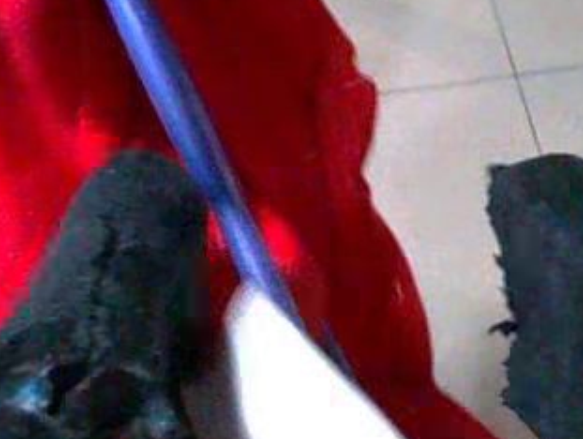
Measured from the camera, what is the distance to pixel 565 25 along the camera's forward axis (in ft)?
3.532

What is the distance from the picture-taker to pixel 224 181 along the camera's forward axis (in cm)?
10.7

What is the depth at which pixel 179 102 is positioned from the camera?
0.329ft

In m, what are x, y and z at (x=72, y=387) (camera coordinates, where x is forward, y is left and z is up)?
(0.062, 0.017, -0.013)

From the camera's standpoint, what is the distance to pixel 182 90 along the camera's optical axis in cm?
10.1

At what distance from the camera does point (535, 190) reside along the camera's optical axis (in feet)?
0.294

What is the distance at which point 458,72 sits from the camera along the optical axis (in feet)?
3.528

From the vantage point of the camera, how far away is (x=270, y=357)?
3.29 inches

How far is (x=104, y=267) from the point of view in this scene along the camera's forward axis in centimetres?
6.9

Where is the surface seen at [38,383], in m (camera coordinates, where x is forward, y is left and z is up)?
(0.061, 0.020, -0.013)

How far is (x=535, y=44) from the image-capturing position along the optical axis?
1.069 meters

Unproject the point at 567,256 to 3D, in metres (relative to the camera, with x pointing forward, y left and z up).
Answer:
(0.079, -0.029, -0.004)
